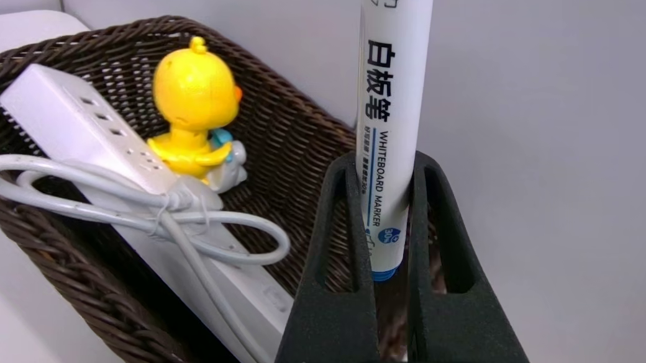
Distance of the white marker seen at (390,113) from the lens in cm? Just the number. 10.5
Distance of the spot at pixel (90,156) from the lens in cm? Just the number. 23.6
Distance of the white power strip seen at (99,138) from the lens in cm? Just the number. 24.0
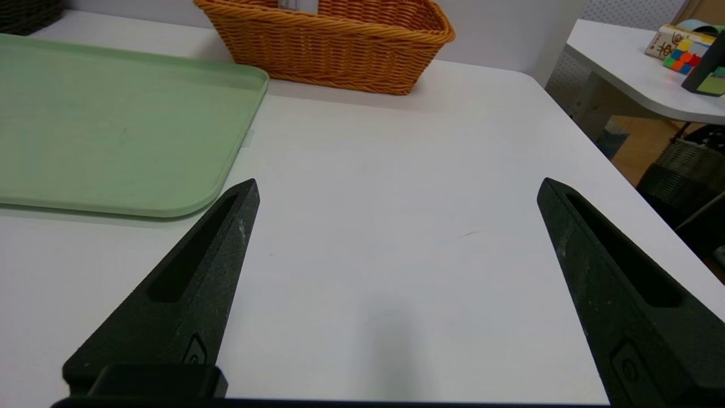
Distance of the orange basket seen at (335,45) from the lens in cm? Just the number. 41.3
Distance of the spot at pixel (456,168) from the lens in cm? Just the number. 36.2
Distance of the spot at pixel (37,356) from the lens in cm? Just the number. 18.3
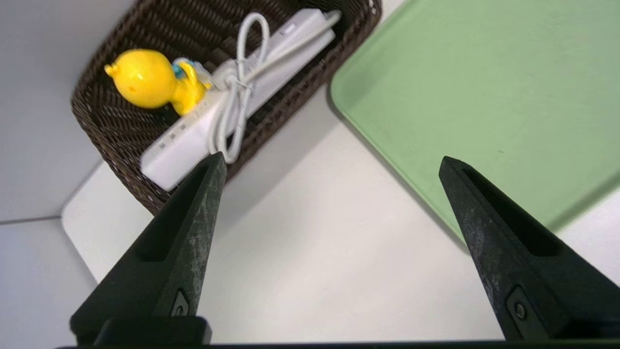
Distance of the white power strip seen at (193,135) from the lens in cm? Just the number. 29.8
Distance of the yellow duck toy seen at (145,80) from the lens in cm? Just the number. 28.9
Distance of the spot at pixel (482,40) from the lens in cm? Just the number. 31.5
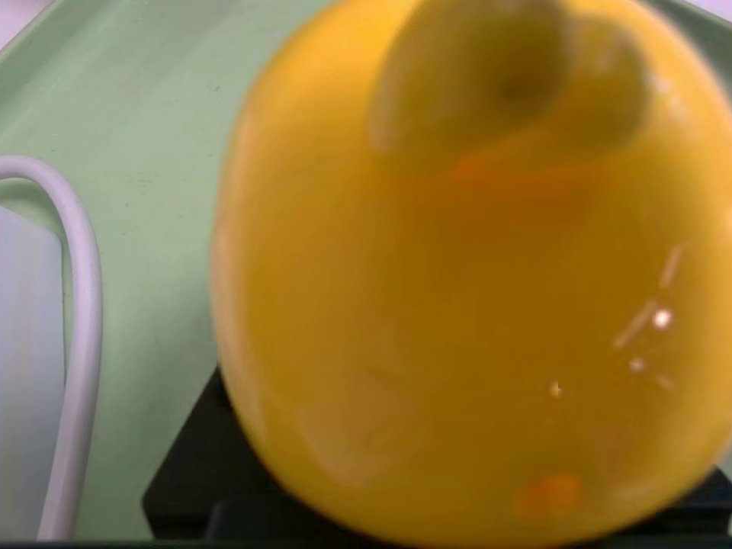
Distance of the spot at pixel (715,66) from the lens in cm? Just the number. 16.7
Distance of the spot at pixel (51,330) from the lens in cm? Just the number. 13.5
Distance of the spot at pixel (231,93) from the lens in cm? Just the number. 16.4
